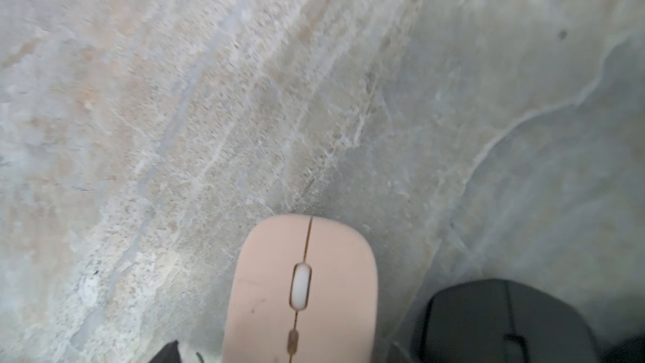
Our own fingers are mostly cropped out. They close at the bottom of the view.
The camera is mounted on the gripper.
Horizontal and vertical move so the jaws point at the black mouse at column 505, row 343, in inches? Digits only. Count left and down as positive.
(-2.7, -0.5)
The black mouse at column 505, row 343 is how far from the camera, in inches? Digits only.
3.4
